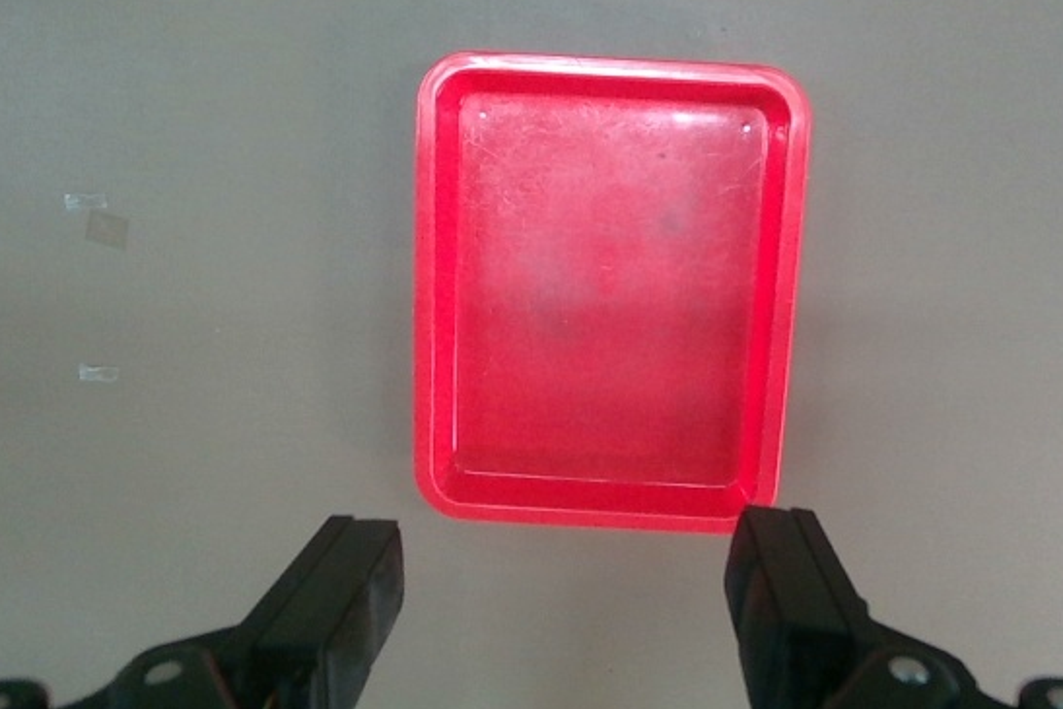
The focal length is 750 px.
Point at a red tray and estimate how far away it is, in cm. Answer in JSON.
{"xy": [611, 202], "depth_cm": 54.1}
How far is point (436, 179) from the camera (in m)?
0.52
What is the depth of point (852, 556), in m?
0.58
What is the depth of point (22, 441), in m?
0.58
